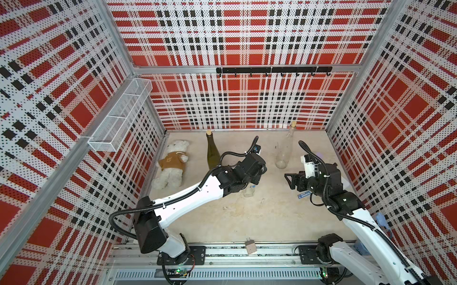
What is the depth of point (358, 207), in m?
0.51
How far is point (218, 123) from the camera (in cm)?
126.6
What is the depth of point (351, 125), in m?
1.02
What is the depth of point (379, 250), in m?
0.44
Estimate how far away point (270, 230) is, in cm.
81.8
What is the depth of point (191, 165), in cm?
107.1
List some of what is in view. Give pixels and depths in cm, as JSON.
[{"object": "small beige plug adapter", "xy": [251, 247], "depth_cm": 75.3}]
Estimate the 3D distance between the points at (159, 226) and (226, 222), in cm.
49.4
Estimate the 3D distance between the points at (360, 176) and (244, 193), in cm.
64.8
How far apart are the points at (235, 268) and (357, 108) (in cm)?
103.5
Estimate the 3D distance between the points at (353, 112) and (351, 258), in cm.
78.1
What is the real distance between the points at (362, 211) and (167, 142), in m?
1.10
